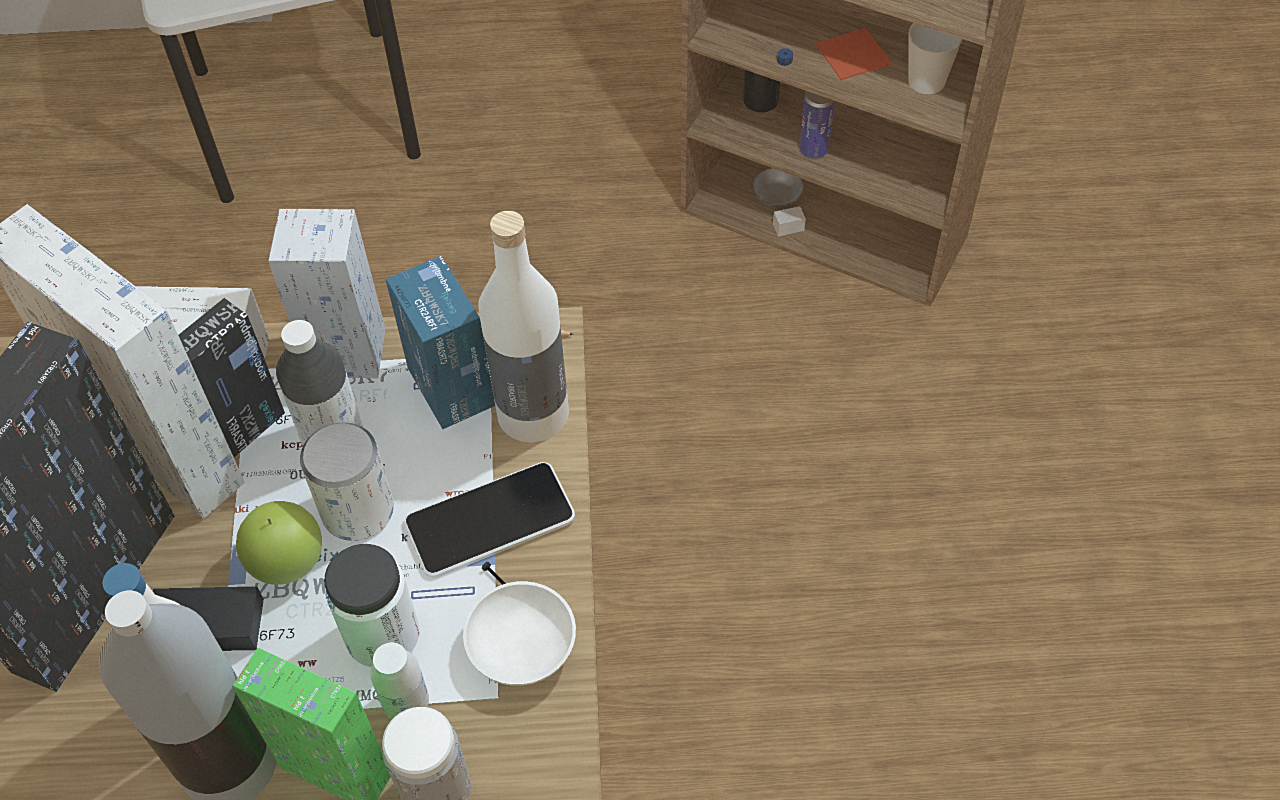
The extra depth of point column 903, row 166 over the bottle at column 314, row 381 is 4.1 feet.
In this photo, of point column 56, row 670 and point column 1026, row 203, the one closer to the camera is point column 56, row 670.
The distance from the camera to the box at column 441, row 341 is 4.8 feet.
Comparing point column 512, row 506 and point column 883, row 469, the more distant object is point column 883, row 469.
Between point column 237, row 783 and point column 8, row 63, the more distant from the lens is point column 8, row 63.
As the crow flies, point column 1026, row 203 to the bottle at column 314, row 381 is 6.1 feet.
